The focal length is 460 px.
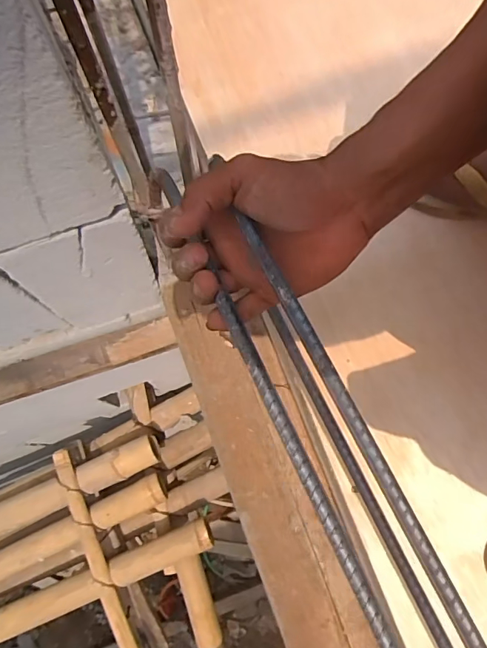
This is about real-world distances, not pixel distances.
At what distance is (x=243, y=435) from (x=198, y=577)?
2.365 ft

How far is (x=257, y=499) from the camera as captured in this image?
0.447m

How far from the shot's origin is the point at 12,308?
0.433 meters

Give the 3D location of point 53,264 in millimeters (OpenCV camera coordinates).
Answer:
(-153, -48, 379)

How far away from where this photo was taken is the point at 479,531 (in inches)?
15.40

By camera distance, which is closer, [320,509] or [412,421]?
[320,509]

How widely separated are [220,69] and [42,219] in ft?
0.954

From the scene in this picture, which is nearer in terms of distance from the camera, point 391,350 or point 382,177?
point 382,177

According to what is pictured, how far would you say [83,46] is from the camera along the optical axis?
0.235 meters

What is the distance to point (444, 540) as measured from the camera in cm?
38.5

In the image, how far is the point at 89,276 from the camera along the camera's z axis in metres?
0.418

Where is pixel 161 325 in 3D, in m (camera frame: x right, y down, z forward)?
(-0.095, 0.003, 0.539)

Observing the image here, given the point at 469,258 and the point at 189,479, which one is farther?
the point at 189,479

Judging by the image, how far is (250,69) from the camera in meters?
0.499

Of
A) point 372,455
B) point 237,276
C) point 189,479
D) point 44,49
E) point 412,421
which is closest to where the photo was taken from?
point 44,49

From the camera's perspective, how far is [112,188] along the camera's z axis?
31.7 cm

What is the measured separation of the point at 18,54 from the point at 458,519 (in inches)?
17.51

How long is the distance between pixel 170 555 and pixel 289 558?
47.7 cm

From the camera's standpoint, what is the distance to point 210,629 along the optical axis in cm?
97.1

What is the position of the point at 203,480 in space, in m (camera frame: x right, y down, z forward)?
(-0.086, 0.341, 0.990)

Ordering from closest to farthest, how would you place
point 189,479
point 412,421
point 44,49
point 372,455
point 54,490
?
1. point 44,49
2. point 372,455
3. point 412,421
4. point 54,490
5. point 189,479

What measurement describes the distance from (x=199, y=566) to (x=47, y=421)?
0.488 metres

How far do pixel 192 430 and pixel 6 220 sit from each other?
75.0 cm
